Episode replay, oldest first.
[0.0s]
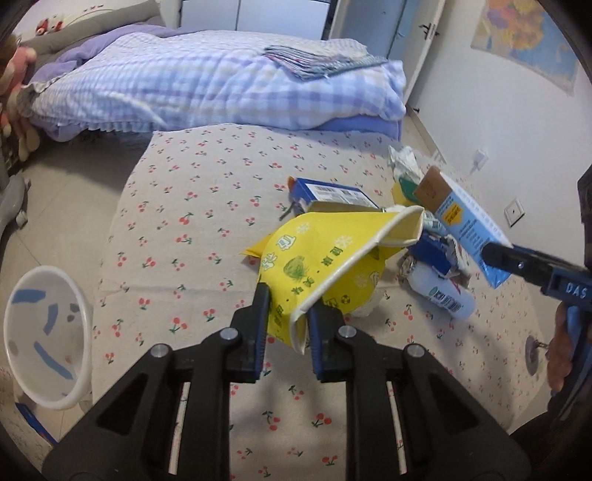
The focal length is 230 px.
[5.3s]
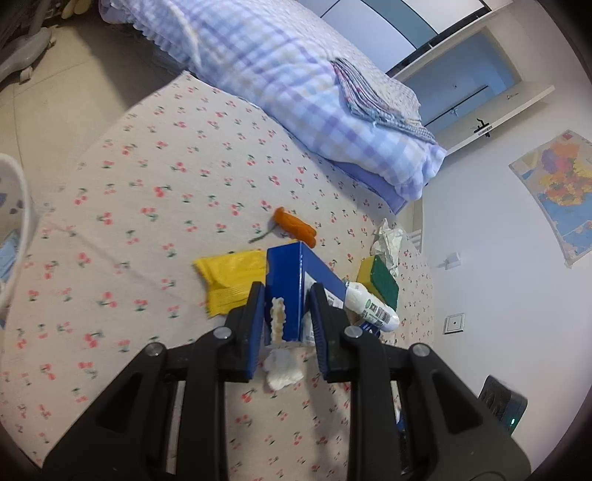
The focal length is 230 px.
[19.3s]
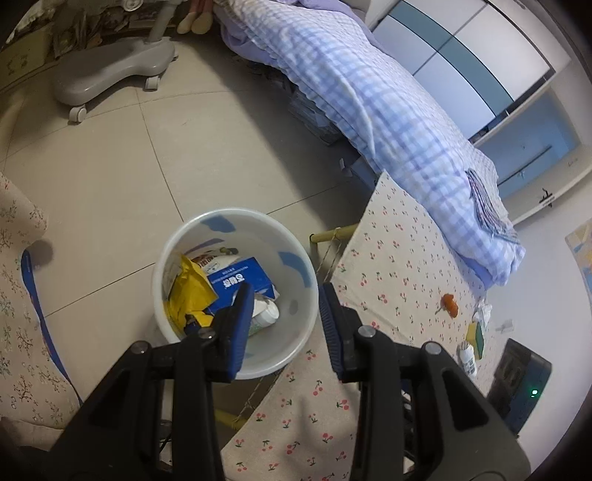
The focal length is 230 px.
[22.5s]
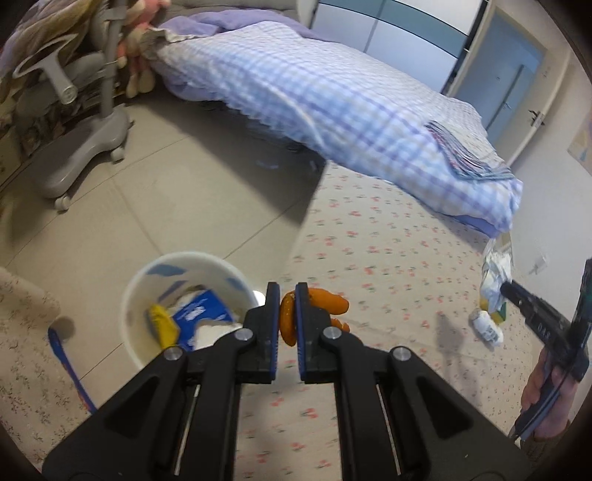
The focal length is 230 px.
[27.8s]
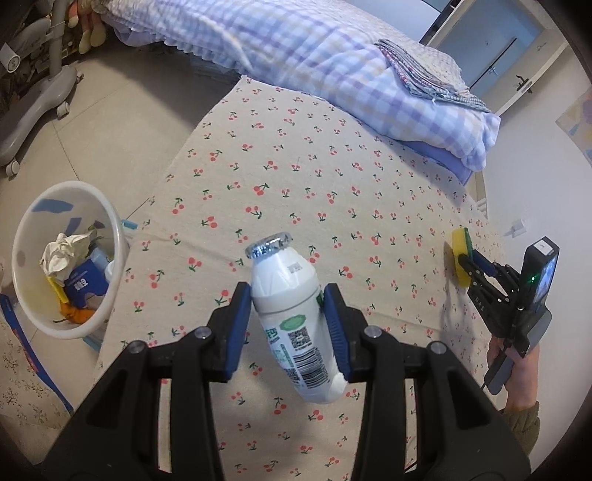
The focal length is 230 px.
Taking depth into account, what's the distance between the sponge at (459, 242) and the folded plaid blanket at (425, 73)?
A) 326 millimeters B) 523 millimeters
A) 326 millimeters
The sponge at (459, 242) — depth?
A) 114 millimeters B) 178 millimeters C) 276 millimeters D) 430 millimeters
C) 276 millimeters
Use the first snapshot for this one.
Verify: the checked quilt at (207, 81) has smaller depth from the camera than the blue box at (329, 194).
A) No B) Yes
A) No
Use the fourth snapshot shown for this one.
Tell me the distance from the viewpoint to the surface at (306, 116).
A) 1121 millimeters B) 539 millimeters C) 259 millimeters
B) 539 millimeters
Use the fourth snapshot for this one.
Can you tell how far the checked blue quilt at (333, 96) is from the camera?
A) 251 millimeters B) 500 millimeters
B) 500 millimeters
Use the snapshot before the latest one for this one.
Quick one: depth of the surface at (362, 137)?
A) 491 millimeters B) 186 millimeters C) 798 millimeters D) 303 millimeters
A) 491 millimeters
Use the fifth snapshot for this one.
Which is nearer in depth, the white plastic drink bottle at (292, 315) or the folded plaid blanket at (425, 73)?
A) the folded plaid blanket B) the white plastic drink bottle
B) the white plastic drink bottle
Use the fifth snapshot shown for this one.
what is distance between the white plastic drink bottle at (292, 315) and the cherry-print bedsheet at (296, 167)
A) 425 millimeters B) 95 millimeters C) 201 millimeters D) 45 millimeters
C) 201 millimeters
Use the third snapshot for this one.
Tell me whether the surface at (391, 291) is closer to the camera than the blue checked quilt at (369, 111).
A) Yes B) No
A) Yes
